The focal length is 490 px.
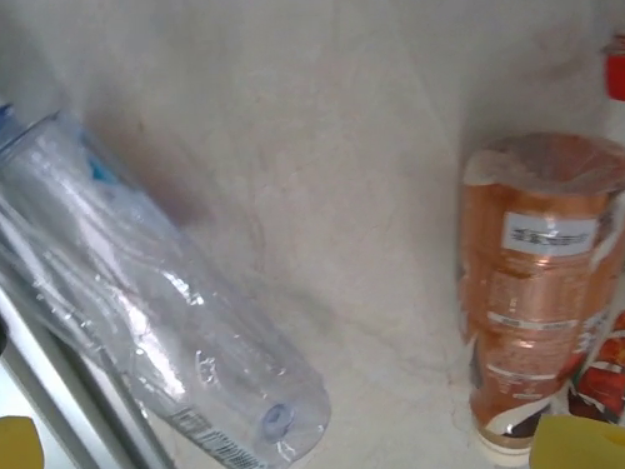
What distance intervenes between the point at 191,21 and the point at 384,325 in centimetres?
15.6

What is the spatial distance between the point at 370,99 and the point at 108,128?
0.332ft

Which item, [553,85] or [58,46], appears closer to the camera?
[58,46]

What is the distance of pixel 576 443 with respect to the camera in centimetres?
8.2

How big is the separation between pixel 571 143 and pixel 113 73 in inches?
6.76

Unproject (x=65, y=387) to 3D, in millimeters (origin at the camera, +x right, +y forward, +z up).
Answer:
(-113, 214, -70)

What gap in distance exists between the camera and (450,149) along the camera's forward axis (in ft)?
0.696

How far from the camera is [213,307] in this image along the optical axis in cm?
17.5

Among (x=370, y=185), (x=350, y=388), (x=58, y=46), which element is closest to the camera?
(x=58, y=46)

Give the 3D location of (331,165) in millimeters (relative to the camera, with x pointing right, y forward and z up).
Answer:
(8, 203, 28)

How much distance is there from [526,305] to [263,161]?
113 millimetres

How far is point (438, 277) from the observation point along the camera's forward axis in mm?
234

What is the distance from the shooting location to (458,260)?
0.233 meters

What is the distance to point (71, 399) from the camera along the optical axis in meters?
0.216

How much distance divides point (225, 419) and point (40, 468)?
8.9cm

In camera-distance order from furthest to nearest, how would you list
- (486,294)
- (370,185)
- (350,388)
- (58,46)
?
(350,388)
(370,185)
(486,294)
(58,46)

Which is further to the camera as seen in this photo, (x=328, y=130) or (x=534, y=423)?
(x=534, y=423)

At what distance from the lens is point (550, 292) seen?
176 millimetres

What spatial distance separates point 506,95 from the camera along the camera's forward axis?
0.209m

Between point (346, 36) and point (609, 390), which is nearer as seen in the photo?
point (346, 36)

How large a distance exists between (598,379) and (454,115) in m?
0.135

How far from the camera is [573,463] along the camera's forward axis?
83 mm

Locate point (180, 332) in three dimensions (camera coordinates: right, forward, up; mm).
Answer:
(-45, 165, -34)
